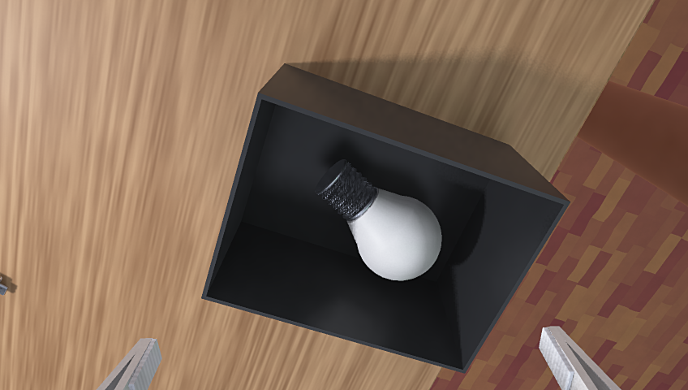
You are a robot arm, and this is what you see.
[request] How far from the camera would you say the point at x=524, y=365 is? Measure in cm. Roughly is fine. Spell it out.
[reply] one hundred forty-three centimetres
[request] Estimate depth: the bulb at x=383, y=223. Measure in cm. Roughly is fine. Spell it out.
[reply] twenty-five centimetres
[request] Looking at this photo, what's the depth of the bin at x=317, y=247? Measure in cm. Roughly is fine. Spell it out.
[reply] thirty centimetres
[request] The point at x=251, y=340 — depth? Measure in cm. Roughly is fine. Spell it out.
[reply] thirty-four centimetres
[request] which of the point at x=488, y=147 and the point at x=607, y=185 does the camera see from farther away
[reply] the point at x=607, y=185
